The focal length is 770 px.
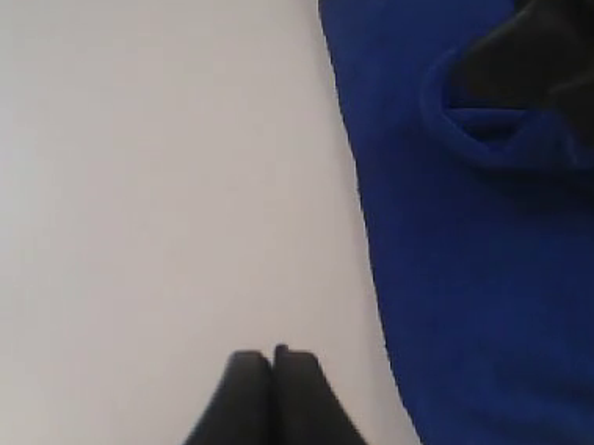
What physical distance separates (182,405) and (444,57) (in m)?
0.223

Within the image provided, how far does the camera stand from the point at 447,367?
0.355 metres

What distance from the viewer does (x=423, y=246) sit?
0.379m

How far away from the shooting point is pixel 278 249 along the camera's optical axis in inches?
15.26

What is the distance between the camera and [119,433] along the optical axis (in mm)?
348

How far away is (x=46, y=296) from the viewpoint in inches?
14.74

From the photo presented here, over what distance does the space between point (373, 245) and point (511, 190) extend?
7.5 cm

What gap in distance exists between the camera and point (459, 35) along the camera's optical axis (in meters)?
0.427

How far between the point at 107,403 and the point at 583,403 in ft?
0.695

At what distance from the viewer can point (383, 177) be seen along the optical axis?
1.300 feet

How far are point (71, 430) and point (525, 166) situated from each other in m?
0.249

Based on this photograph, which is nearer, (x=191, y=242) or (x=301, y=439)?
(x=301, y=439)

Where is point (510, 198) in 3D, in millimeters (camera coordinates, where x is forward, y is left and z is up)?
(391, -106, 12)

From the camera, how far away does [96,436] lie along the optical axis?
1.140 ft

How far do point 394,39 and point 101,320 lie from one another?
21.8 cm

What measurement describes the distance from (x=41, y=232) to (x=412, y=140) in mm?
197

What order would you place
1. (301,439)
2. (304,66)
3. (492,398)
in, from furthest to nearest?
(304,66) → (492,398) → (301,439)

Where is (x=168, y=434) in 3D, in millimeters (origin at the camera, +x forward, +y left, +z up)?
(349, 58, -96)

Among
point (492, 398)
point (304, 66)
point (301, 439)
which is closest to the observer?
point (301, 439)

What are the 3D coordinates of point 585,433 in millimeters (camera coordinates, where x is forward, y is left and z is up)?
(343, -123, -90)

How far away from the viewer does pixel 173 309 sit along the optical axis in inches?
14.70

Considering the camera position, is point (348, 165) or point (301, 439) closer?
point (301, 439)
